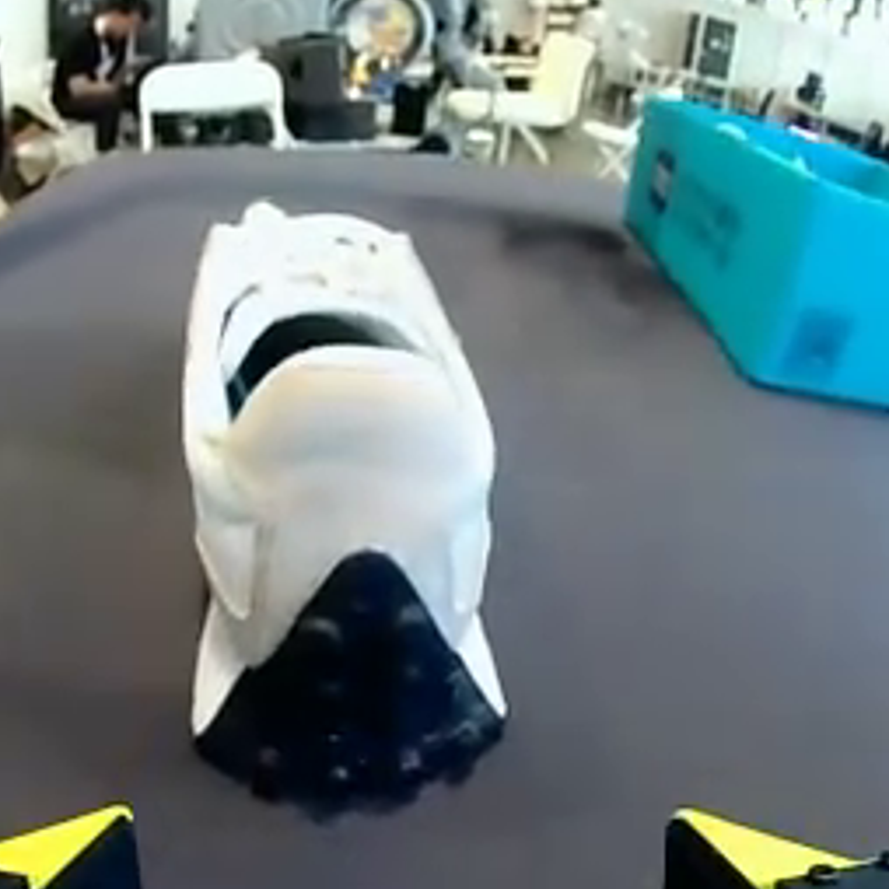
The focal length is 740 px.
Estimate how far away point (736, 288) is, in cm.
44.0
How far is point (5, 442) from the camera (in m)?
0.322
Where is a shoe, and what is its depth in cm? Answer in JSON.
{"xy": [323, 484], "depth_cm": 15.0}
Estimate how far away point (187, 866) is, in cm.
18.3
